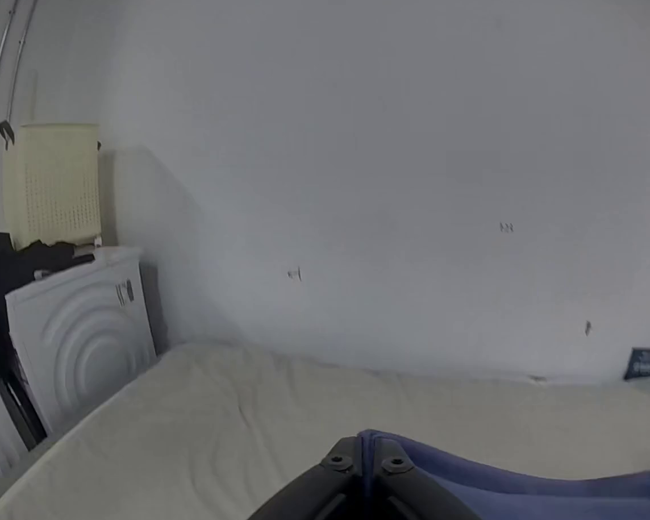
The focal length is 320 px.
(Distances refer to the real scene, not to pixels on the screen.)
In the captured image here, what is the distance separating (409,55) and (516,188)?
50.1 centimetres

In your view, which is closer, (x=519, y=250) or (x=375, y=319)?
(x=519, y=250)

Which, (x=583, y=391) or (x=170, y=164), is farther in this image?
(x=170, y=164)

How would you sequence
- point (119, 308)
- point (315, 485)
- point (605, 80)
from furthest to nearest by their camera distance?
point (119, 308) → point (605, 80) → point (315, 485)

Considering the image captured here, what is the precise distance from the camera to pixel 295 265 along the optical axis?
1049 mm

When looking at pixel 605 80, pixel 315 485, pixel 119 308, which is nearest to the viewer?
pixel 315 485

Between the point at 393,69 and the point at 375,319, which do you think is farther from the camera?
the point at 375,319

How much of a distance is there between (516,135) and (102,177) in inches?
64.63

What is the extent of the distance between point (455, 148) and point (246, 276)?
788mm

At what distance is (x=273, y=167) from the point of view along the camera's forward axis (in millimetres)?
1009

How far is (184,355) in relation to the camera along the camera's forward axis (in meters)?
0.987

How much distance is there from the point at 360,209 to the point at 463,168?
1.063 feet

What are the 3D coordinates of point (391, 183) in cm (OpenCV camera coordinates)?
(18.8, -22.5, 90.9)

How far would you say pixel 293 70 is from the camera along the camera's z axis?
927 mm

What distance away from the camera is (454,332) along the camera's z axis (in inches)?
36.46

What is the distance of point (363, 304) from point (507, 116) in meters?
0.717

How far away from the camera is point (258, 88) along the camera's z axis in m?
0.972

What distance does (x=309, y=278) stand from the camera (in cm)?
104.2

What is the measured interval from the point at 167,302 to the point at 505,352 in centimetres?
130.2

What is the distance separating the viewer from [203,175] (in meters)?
1.096

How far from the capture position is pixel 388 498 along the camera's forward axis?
67 millimetres

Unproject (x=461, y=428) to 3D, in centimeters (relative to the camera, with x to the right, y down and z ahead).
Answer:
(31.7, 39.9, 64.7)

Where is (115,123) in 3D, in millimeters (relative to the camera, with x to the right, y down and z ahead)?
(-944, -622, 1196)
